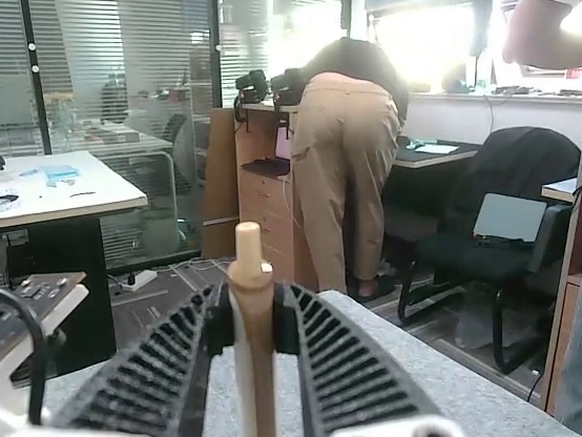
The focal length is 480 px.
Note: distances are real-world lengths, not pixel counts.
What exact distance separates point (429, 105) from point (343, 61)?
0.81m

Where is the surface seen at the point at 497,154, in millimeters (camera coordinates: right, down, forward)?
(745, -230, 1741)

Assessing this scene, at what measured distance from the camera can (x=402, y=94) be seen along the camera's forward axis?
169.4 centimetres

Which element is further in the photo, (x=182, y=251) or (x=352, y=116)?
(x=182, y=251)

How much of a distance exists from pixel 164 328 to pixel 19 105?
216.0 cm

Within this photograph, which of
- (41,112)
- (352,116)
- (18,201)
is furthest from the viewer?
(41,112)

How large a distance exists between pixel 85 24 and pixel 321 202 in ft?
4.10

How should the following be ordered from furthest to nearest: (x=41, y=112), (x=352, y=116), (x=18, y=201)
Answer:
1. (x=41, y=112)
2. (x=352, y=116)
3. (x=18, y=201)

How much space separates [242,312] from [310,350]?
0.090 feet

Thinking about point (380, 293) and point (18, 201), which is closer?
point (18, 201)

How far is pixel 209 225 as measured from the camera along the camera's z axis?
7.725 feet

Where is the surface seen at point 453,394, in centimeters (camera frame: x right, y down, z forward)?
(18.6, 20.2, 55.5)

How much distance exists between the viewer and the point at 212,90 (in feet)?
7.58

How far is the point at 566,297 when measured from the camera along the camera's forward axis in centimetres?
113.6

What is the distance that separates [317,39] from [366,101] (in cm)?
111.5

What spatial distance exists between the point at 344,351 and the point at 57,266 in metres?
1.36

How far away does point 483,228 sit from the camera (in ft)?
5.51

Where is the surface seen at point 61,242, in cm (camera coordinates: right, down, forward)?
(-61.4, 6.3, 127.9)

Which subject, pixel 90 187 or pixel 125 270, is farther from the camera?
pixel 125 270

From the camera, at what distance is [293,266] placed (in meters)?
1.95

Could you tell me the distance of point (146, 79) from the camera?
214.2 cm

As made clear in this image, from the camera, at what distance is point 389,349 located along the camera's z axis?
0.64m

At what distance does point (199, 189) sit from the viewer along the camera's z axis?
2.37 meters
